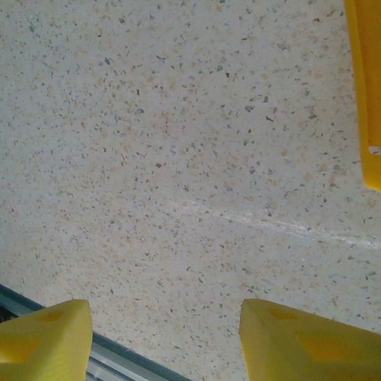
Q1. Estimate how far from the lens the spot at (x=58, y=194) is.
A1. 28 centimeters

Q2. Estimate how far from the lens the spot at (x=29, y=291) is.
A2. 37 centimeters

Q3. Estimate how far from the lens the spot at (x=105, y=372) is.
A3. 35 centimeters

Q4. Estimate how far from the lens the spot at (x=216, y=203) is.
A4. 21 centimeters

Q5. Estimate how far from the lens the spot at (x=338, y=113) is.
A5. 16 centimeters

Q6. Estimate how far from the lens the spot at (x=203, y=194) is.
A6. 21 centimeters

